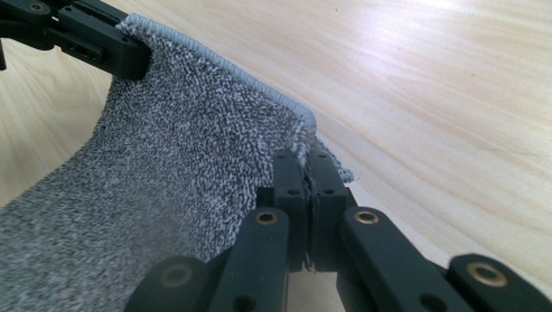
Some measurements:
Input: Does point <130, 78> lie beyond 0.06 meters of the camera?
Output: Yes.
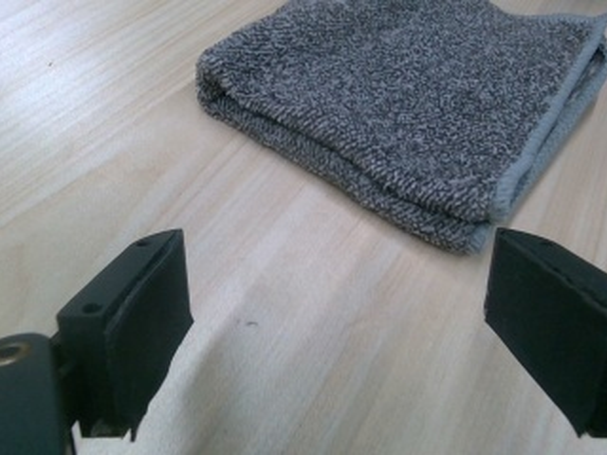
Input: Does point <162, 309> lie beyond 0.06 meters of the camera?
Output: Yes.
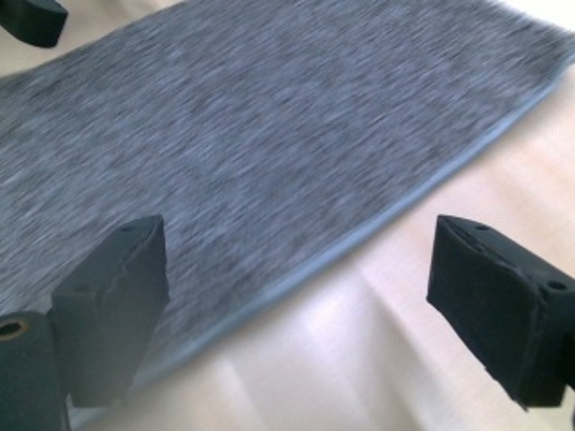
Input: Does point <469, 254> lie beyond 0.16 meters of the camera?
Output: No.
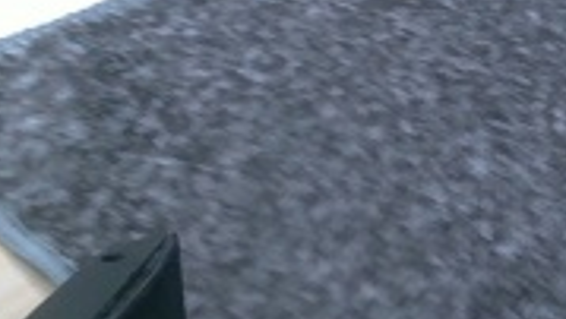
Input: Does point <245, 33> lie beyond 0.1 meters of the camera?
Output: Yes.
